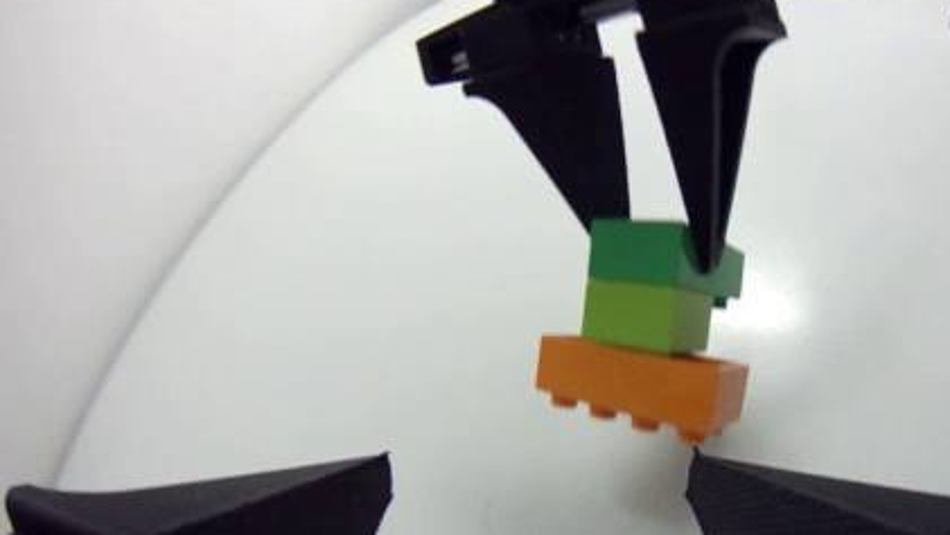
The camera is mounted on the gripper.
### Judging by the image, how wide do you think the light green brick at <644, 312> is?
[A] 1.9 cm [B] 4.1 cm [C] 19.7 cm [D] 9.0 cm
[A] 1.9 cm

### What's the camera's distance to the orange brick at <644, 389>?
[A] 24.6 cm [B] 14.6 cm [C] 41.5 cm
[B] 14.6 cm

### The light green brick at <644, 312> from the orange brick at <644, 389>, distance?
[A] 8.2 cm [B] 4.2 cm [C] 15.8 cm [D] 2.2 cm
[D] 2.2 cm

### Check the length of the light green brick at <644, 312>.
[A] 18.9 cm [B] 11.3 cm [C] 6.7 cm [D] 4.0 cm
[D] 4.0 cm

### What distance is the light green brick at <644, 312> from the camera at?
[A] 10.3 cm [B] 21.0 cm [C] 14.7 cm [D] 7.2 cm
[C] 14.7 cm

